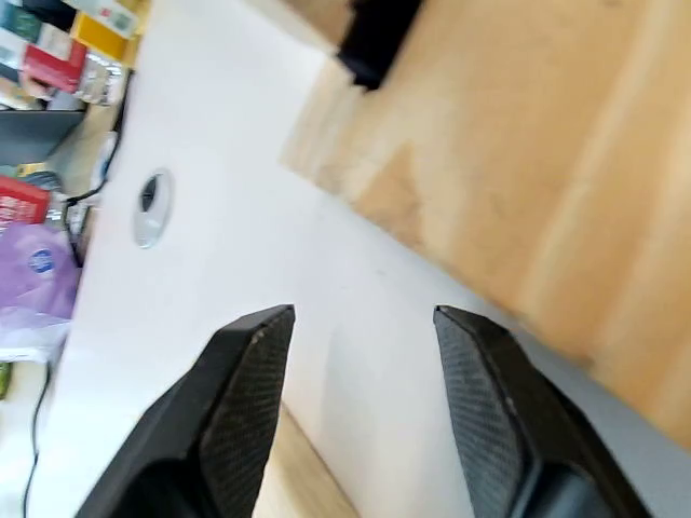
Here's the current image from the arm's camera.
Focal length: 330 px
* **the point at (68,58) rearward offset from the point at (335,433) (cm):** 25.8
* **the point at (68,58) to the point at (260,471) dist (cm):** 53.4
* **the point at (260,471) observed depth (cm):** 7.5
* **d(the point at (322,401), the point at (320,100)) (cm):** 13.1
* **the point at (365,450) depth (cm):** 11.0
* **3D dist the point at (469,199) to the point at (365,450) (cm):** 8.6
